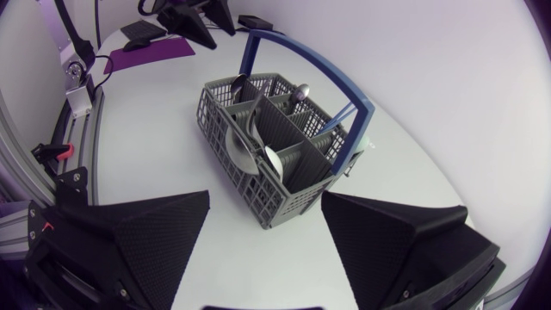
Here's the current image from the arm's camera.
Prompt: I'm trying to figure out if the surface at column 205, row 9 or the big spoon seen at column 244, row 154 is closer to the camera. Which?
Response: big spoon seen at column 244, row 154

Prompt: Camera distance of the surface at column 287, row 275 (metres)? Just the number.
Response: 0.228

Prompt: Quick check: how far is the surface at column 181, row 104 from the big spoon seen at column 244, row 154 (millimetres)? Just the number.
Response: 286

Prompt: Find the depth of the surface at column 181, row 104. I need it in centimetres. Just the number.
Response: 42.2

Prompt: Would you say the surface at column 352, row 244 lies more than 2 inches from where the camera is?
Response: yes

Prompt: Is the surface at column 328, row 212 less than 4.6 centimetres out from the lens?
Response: no

